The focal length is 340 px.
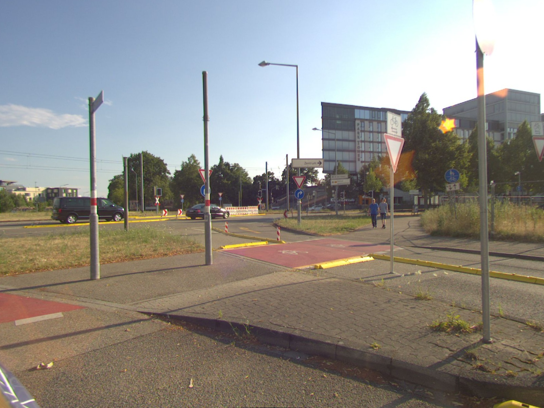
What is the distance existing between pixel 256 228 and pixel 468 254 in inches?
527

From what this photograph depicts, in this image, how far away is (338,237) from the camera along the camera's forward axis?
50.5ft

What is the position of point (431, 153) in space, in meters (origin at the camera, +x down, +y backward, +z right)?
(-5.99, -41.55, 19.45)

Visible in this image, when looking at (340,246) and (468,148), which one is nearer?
(340,246)

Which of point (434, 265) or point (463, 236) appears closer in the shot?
point (434, 265)

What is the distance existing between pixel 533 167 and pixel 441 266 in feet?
175

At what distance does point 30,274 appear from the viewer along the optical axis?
7201 millimetres

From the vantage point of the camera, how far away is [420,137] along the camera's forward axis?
1578 inches

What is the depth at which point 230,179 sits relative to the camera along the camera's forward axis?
75605 mm

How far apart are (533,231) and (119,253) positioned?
1311 centimetres

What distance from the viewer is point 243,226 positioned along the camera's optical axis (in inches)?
947

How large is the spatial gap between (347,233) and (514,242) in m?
7.46

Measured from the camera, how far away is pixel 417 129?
1600 inches

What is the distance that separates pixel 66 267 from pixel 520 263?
35.4 ft

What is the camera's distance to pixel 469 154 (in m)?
40.8

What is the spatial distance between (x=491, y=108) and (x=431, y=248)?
8.86 metres

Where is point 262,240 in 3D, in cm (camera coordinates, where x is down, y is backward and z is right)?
(146, -1383, -37)

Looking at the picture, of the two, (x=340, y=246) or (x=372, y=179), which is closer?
(x=340, y=246)

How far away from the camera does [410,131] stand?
42088 mm

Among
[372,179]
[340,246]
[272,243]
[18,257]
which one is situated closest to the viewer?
[18,257]

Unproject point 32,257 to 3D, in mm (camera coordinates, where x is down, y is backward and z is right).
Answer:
(1390, -8978, -6375)

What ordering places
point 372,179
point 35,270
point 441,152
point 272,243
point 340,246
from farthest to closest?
point 372,179 → point 441,152 → point 272,243 → point 340,246 → point 35,270

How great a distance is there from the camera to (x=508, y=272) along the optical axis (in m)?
6.51
